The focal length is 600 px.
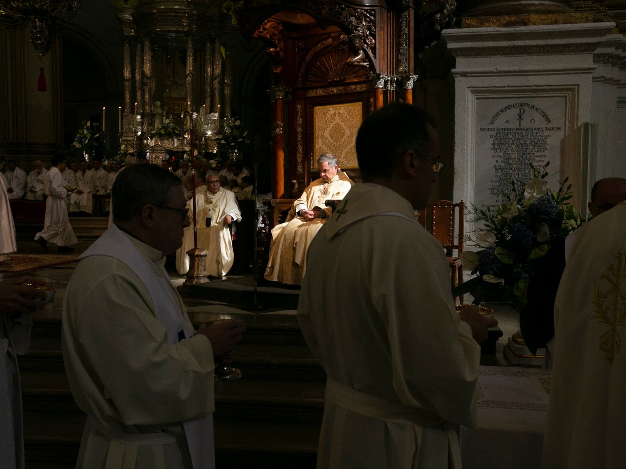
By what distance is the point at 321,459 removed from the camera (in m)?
1.80

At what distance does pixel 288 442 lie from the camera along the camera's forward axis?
141 inches

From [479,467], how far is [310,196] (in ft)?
16.0

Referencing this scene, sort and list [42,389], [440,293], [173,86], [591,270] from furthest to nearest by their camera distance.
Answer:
[173,86], [42,389], [591,270], [440,293]

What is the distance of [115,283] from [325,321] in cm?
58

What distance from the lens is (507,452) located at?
210cm

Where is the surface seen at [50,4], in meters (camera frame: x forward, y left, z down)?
(5.98, 2.62, -2.31)

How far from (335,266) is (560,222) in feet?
5.82

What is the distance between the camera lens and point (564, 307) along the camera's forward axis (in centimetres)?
202

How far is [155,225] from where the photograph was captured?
5.80 feet

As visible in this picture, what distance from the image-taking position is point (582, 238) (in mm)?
2018

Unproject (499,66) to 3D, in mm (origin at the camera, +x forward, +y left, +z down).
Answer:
(6566, -2021, -1817)

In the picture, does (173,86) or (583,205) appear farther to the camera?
(173,86)

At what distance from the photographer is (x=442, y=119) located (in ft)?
25.8

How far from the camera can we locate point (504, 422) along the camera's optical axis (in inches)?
83.4

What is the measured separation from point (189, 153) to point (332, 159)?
7.42 m

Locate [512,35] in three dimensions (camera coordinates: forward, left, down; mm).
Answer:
(6423, -2111, -2102)

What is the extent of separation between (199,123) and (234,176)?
311 centimetres

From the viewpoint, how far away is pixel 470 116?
667 cm

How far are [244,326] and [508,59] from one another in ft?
18.6

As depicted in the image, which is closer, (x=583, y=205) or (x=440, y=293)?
(x=440, y=293)

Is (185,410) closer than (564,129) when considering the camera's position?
Yes

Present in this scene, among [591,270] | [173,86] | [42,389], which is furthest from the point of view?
[173,86]
